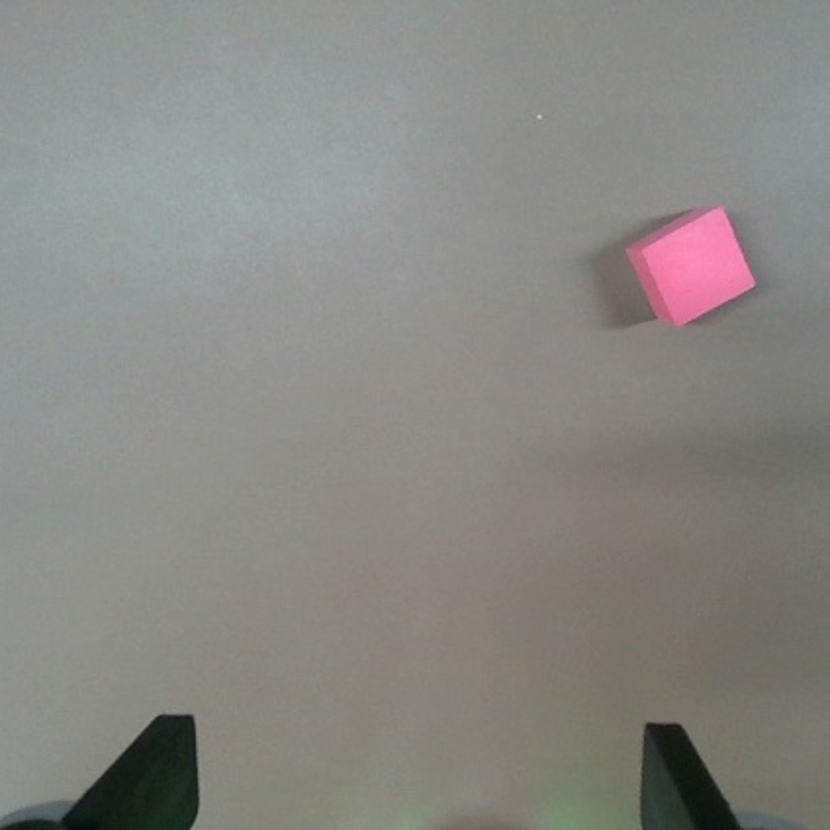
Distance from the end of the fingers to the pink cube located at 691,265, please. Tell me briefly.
Around 43.1cm to the pink cube located at 691,265.
